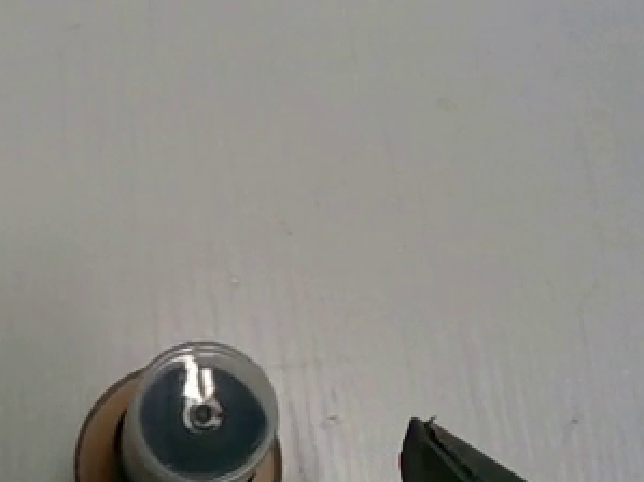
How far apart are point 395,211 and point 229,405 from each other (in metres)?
0.132

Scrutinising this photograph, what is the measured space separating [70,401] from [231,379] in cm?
10.0

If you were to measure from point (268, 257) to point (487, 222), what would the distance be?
6.0 cm

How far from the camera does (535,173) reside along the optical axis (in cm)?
24.2

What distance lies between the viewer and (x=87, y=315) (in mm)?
198

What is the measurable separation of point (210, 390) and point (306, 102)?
145 mm

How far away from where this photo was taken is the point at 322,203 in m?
0.224

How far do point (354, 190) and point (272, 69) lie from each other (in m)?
0.041

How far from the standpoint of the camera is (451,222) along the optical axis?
0.756 ft

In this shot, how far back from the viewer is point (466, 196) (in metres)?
0.235

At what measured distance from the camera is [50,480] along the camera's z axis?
0.594 feet

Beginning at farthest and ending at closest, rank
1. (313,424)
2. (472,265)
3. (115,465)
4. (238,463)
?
(472,265) > (313,424) > (115,465) > (238,463)

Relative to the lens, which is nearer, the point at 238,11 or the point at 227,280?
the point at 227,280

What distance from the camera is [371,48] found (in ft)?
0.810

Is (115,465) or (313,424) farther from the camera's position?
(313,424)

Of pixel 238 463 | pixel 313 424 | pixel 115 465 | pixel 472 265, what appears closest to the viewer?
pixel 238 463

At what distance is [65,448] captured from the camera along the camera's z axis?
185 mm

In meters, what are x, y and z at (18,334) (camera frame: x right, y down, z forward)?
(-0.072, 0.022, 0.193)

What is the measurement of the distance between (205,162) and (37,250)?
4.9cm

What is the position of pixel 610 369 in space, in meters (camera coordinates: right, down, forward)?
(0.073, 0.033, 0.224)

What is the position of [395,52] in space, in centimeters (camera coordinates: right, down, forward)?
(2.0, -5.2, 24.8)

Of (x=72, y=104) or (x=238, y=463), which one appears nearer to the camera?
(x=238, y=463)

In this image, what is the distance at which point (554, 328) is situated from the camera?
225mm
